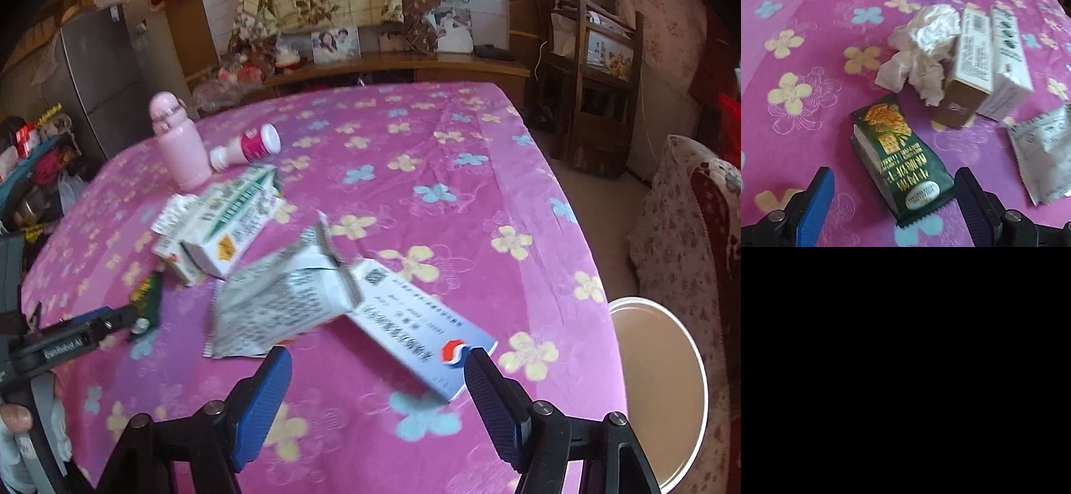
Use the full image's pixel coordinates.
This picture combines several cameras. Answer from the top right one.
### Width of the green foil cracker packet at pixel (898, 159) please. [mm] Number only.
41

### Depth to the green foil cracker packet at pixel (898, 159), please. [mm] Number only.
135

